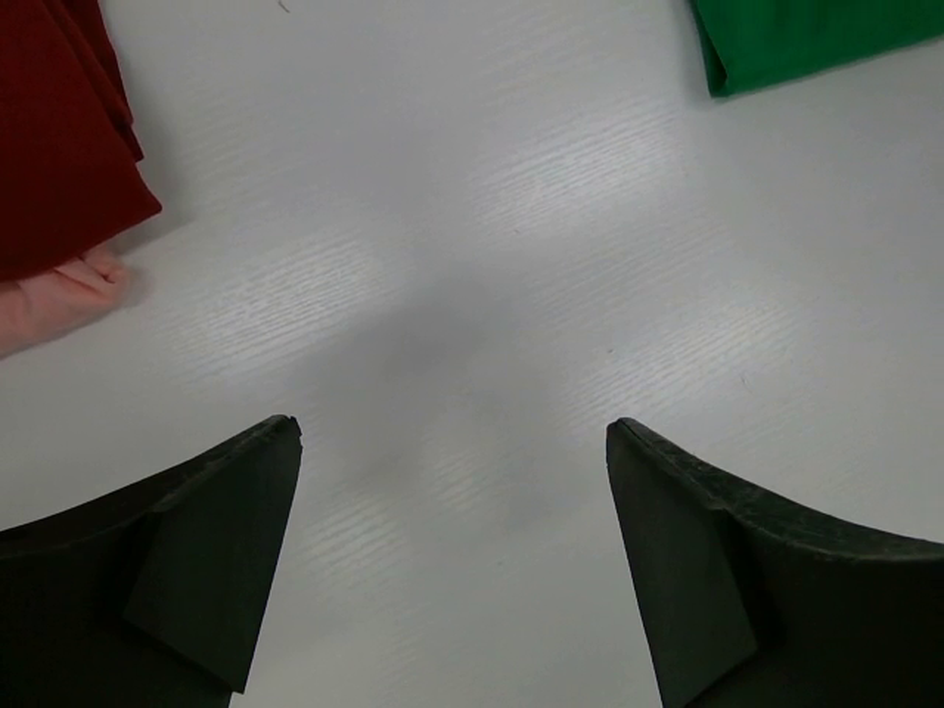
fingertips to the green cloth seen at <758, 43>: 27.6 cm
the red cloth seen at <74, 191> depth estimate: 21.3 cm
lateral gap to the red cloth seen at <74, 191>: Left 14.4 cm
